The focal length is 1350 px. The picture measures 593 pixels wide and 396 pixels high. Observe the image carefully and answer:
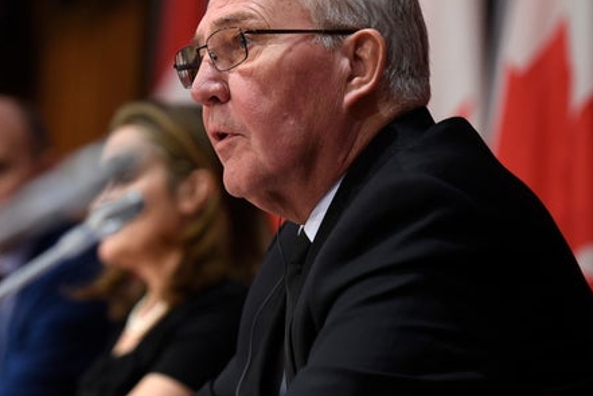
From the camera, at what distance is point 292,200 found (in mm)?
1869

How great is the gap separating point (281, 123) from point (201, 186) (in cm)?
106

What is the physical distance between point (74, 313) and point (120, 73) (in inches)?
80.4

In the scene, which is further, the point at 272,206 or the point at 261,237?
the point at 261,237

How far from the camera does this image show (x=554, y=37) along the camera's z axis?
291 centimetres

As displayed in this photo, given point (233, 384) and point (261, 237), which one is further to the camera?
point (261, 237)

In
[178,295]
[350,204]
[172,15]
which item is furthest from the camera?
[172,15]

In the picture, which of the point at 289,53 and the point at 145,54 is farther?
the point at 145,54

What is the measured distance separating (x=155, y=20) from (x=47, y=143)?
1080mm

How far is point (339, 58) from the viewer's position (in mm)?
1799

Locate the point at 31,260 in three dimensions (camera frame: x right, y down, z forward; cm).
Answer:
(-71, 17, 358)

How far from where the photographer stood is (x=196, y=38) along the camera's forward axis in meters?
1.92

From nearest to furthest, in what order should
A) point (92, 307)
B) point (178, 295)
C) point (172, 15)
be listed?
point (178, 295) < point (92, 307) < point (172, 15)

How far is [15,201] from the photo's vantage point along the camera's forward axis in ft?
12.9

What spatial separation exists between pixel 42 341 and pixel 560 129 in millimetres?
1309

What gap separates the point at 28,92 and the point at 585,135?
210 inches

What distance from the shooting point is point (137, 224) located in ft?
9.34

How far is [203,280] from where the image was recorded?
2806 millimetres

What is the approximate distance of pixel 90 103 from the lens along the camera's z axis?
545 cm

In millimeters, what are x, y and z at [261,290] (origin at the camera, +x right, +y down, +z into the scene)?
(-52, 138, 2029)

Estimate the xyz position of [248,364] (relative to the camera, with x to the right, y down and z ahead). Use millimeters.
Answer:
(-71, 243, 1979)

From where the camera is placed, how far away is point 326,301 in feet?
5.35

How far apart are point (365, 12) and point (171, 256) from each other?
1.16m
